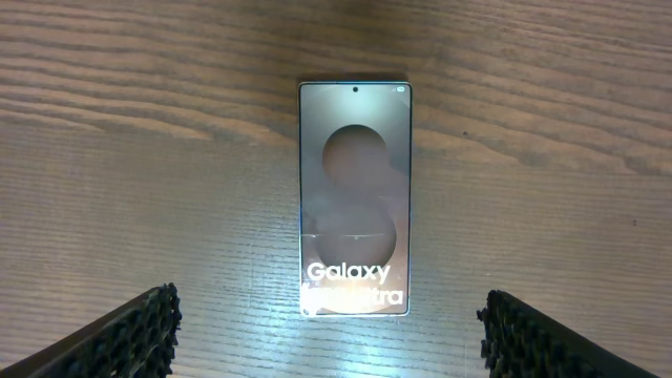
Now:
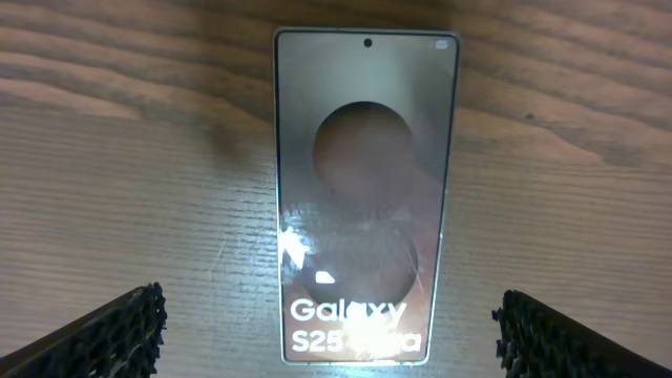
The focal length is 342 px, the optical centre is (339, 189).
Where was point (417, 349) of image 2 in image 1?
[400, 302]
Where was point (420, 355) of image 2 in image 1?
[403, 308]
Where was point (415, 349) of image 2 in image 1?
[399, 302]
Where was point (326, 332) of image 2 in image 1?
[333, 288]
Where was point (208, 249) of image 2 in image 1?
[250, 229]
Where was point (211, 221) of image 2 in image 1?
[254, 208]
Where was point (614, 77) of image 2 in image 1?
[517, 107]
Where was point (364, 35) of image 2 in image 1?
[353, 85]
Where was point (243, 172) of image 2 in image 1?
[276, 174]
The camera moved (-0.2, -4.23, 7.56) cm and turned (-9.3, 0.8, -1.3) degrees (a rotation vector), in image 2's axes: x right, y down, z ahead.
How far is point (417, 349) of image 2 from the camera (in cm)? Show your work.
Match in image 1: (400, 302)
Lens distortion: small
Without the rotation = (400, 302) rotated by (9.3, -0.8, 1.3) degrees = (391, 244)
Shift in y = 244 - 349 = -105 px
Pixels from centre = 244 - 189 = 55 px
Depth = (focal length * move down - pixels from centre * move ahead) / shift = (342 * (-4.23) - 55 * 7.56) / (-105) = (-1446.66 - 415.8) / (-105) = -1862.46 / (-105) = 17.7 cm
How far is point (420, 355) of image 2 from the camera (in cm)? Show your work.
Match in image 1: (403, 308)
Lens distortion: small
Without the rotation = (403, 308) rotated by (9.3, -0.8, 1.3) degrees = (394, 250)
Shift in y = 250 - 355 = -105 px
Pixels from centre = 250 - 189 = 61 px
Depth = (focal length * move down - pixels from centre * move ahead) / shift = (342 * (-4.23) - 61 * 7.56) / (-105) = (-1446.66 - 461.16) / (-105) = -1907.82 / (-105) = 18.2 cm
